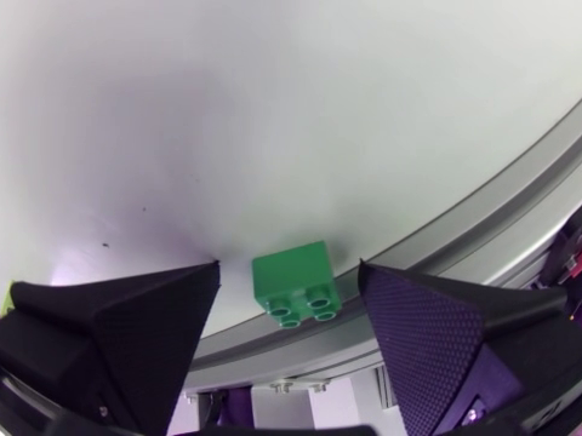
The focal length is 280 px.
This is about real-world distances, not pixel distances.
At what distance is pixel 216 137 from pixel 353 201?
0.053 metres

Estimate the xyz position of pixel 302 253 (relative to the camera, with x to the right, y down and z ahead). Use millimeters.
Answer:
(5, 15, 111)

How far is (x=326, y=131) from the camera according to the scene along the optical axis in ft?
0.247

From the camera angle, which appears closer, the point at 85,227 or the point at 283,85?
the point at 283,85

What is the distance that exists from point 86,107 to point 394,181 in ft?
0.338

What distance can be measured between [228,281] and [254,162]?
6.9cm

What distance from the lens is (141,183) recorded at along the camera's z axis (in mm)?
79

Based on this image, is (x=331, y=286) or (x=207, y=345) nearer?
(x=331, y=286)

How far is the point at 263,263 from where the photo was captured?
112 mm

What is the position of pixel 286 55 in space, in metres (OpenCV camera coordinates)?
(-0.001, -0.039, 0.058)

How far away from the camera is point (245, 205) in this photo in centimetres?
9.2

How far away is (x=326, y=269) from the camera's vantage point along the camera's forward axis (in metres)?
0.104

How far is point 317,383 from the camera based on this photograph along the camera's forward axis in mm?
161

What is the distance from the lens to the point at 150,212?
0.089m

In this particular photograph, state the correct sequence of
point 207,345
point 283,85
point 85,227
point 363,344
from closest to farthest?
point 283,85 → point 85,227 → point 363,344 → point 207,345

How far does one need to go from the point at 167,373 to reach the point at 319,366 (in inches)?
3.32

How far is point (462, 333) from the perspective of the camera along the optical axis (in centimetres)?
4.9

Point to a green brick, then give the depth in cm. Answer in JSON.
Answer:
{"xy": [298, 291], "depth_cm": 10.2}
